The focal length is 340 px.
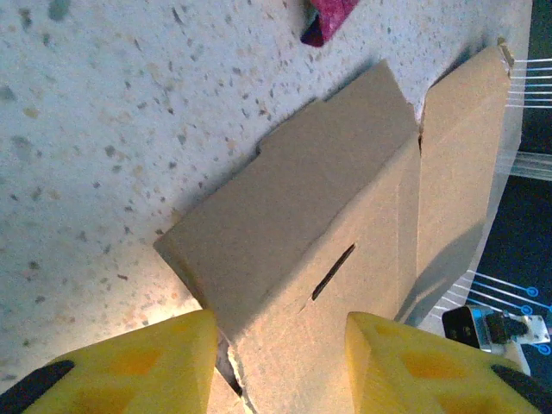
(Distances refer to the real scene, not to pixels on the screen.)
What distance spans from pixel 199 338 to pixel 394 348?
0.141 ft

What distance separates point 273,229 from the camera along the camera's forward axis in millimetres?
114

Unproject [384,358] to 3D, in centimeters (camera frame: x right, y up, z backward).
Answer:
(2.1, -3.0, -6.5)

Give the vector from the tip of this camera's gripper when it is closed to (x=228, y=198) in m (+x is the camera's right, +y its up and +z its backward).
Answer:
(-0.016, 0.037, -0.013)

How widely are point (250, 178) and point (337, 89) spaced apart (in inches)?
2.45

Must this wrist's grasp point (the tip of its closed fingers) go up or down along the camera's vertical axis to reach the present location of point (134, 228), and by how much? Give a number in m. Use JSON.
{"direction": "up", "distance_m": 0.028}

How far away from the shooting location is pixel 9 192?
66 millimetres

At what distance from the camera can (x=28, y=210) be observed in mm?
69

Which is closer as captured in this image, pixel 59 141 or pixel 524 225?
pixel 59 141

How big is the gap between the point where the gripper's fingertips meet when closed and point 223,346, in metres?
0.040

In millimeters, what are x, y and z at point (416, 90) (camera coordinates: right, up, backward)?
(87, 72, -207)

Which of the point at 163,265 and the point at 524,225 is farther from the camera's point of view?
the point at 524,225

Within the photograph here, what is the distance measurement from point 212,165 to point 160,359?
5.6 cm

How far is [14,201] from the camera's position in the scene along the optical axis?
2.63 inches

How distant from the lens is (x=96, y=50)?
7.1 centimetres

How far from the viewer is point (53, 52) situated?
0.066 meters

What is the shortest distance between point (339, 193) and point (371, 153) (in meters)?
0.029

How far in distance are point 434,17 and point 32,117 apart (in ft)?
0.724

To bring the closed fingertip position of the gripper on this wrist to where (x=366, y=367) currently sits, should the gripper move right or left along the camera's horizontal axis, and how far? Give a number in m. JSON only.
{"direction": "right", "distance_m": 0.018}

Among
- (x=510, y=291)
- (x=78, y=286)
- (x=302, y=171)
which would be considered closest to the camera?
(x=78, y=286)

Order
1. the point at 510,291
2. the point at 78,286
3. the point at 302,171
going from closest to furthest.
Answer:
the point at 78,286 → the point at 302,171 → the point at 510,291

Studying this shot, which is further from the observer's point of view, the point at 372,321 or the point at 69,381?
the point at 372,321

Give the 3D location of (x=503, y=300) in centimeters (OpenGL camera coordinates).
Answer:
(43.8, -18.1, -64.0)

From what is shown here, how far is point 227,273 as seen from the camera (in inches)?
4.05

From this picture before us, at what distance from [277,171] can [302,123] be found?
2.3cm

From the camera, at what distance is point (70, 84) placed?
0.069 meters

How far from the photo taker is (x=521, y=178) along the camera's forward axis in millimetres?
707
